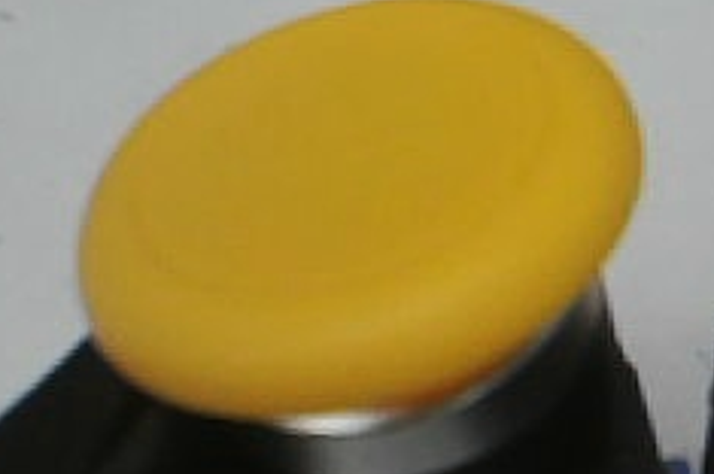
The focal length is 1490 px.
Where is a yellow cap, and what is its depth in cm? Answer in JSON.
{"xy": [353, 217], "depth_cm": 9.7}
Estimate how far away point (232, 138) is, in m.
0.10
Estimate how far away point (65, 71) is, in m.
0.21
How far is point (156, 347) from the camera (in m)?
0.09
